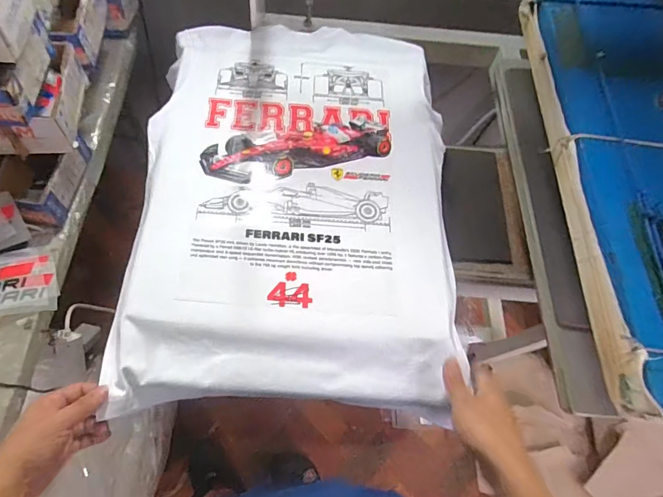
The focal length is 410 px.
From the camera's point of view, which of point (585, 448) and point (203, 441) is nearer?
point (203, 441)

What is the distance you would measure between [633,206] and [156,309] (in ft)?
1.897

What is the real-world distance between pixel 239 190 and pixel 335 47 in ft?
1.143

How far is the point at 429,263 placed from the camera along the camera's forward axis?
0.586m

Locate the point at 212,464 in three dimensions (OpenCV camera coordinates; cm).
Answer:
(-37.4, 67.3, 125.7)

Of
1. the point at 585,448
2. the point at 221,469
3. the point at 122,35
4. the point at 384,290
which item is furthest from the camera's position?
the point at 585,448

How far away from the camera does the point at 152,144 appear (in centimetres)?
61.4

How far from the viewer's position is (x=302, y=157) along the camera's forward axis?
2.077 ft

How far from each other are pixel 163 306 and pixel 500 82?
28.31 inches

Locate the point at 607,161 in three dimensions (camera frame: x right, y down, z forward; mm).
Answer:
(324, -103, 528)

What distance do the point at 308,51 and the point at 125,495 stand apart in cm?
100.1

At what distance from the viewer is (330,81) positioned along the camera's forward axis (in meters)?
0.704

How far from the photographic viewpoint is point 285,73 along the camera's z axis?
696mm

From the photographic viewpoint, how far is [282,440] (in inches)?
51.70

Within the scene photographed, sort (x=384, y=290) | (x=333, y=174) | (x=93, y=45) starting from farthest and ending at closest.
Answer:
(x=93, y=45) > (x=333, y=174) > (x=384, y=290)

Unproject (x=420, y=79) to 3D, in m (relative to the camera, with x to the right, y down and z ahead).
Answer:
(0.150, -0.294, 0.736)

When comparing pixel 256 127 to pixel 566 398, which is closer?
pixel 566 398

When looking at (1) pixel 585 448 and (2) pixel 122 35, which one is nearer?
(2) pixel 122 35

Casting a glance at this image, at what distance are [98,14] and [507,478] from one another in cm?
95.1

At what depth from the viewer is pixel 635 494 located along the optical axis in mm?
1400

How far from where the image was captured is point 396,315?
549mm

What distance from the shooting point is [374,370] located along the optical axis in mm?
520

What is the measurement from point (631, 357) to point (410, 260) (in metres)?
0.251
